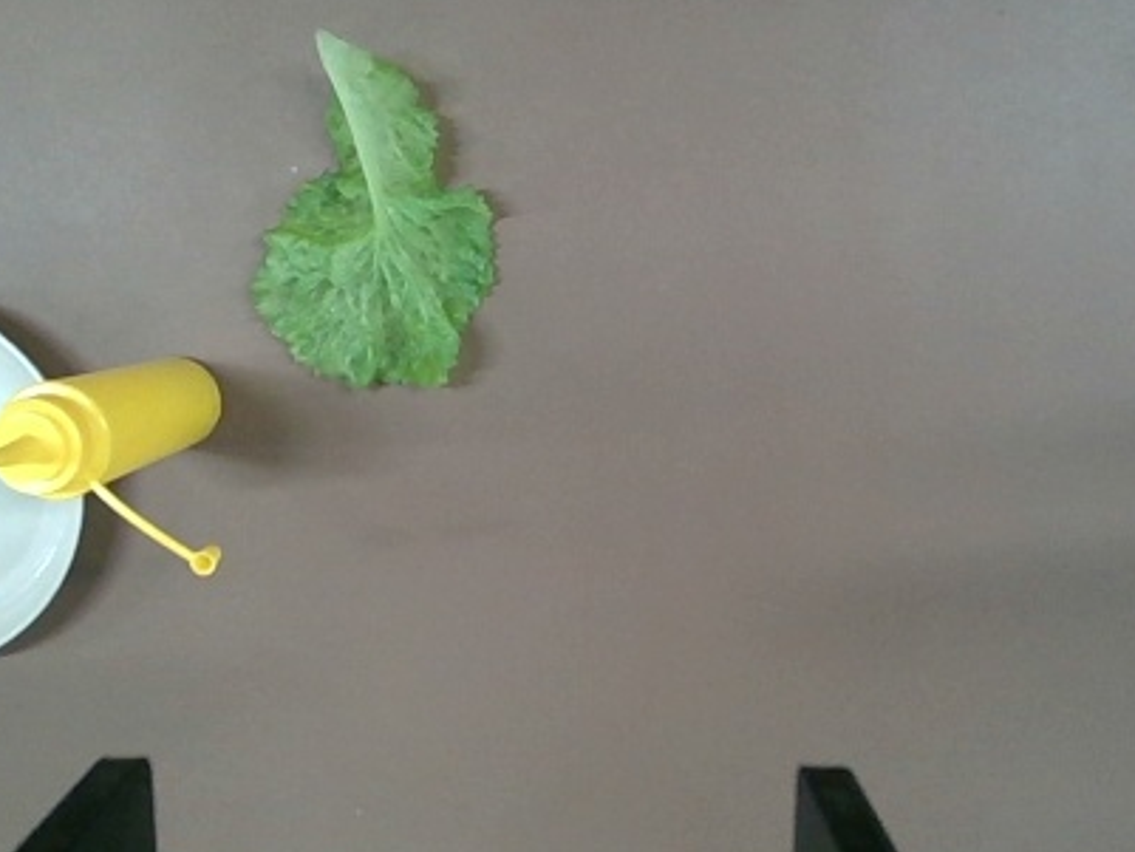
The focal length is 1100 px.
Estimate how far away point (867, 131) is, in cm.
53.6
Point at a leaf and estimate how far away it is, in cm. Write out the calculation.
Position in the image: (375, 273)
Edges: (346, 381), (421, 99)
Apparent span = sqrt((421 - 346)^2 + (381 - 99)^2) = 292 px
Real span ≈ 14.5 cm
Distance from the camera = focal length * real span / apparent span = 1100 * 14.5 / 292 = 54.6 cm
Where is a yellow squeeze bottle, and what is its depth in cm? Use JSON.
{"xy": [69, 437], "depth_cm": 41.8}
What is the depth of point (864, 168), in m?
0.54
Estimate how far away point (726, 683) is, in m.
0.58
